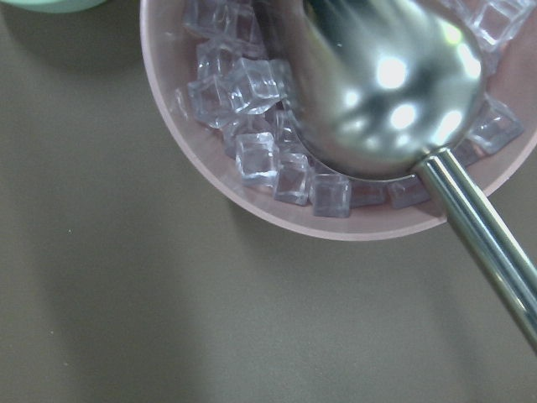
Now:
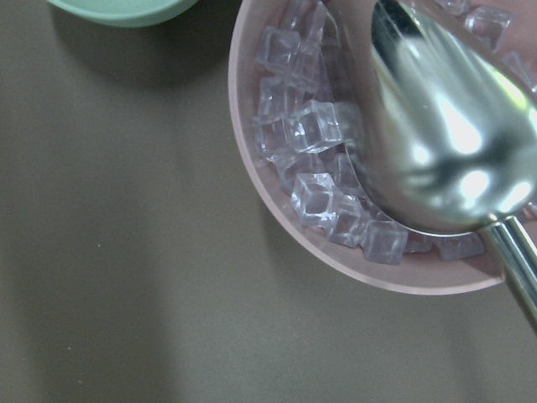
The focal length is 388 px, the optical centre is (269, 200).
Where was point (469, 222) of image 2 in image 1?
[404, 159]
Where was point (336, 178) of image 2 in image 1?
[276, 136]
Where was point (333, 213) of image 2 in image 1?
[276, 171]
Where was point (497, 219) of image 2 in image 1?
[429, 152]
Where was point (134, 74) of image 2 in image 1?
[85, 61]
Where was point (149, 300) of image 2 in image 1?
[123, 282]
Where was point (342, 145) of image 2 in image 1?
[281, 102]
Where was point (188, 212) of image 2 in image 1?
[151, 192]
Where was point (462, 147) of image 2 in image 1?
[388, 82]
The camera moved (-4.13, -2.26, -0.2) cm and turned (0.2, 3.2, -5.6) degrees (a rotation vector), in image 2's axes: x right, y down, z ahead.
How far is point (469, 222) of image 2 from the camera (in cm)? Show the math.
In image 1: (404, 159)
Lens distortion: small
With the camera's turn undone = (404, 159) rotated by (-0.2, -3.2, 5.6) degrees = (383, 173)
Shift in x = 383 − 469 = -86 px
Pixels from centre = 383 − 269 = 114 px
Depth = (focal length × move right − pixels from centre × move ahead) ÷ shift = (388 × (-4.13) − 114 × (-0.2)) ÷ (-86) = (-1602.44 − (-22.8)) ÷ (-86) = -1579.64 ÷ (-86) = 18.4 cm
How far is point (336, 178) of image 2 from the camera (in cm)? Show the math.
In image 1: (276, 136)
Lens distortion: small
With the camera's turn undone = (276, 136) rotated by (-0.2, -3.2, 5.6) degrees = (261, 137)
Shift in x = 261 − 336 = -75 px
Pixels from centre = 261 − 269 = -8 px
Depth = (focal length × move right − pixels from centre × move ahead) ÷ shift = (388 × (-4.13) − (-8) × (-0.2)) ÷ (-75) = (-1602.44 − 1.6) ÷ (-75) = -1604.04 ÷ (-75) = 21.4 cm
